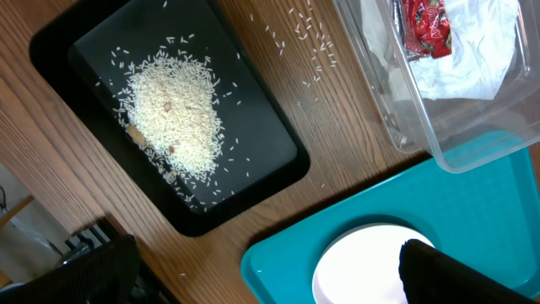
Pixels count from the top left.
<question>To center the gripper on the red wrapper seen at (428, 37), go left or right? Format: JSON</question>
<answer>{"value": "right"}</answer>
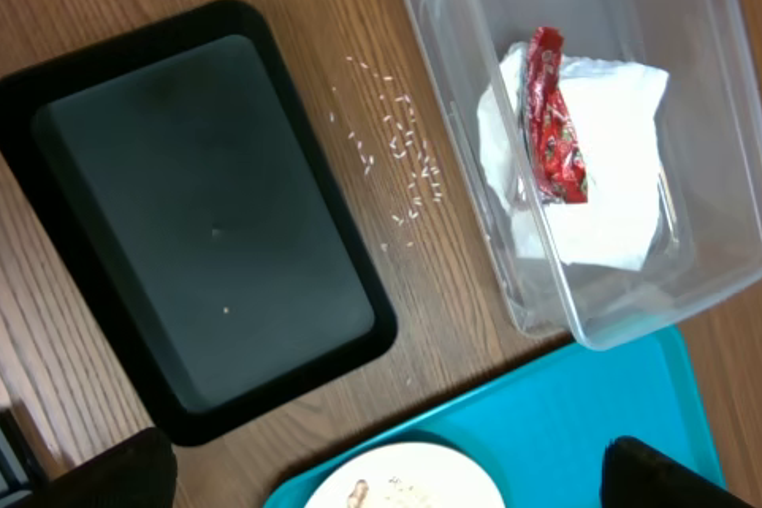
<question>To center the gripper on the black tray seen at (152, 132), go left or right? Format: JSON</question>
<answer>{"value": "left"}</answer>
